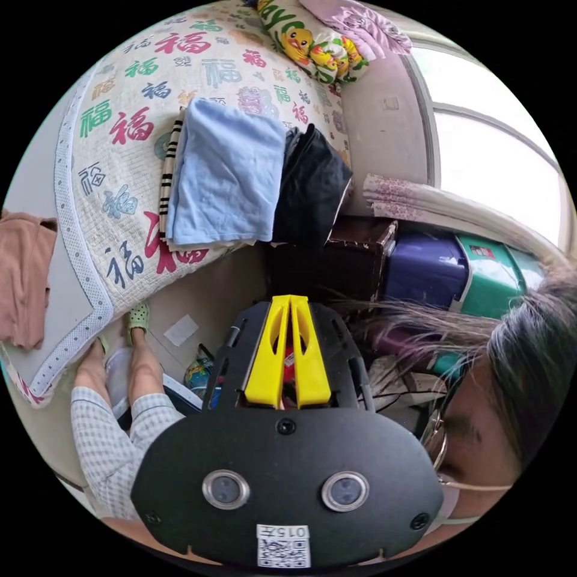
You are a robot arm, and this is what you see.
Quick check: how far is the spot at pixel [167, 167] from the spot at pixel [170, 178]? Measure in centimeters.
3.4
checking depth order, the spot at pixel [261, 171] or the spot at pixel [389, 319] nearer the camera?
spot at pixel [261, 171]
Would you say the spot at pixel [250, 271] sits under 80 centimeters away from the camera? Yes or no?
No
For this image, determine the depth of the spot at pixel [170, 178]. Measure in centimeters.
29.3
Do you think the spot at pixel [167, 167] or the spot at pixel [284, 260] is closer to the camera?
spot at pixel [167, 167]
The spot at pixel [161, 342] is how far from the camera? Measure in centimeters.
85.1
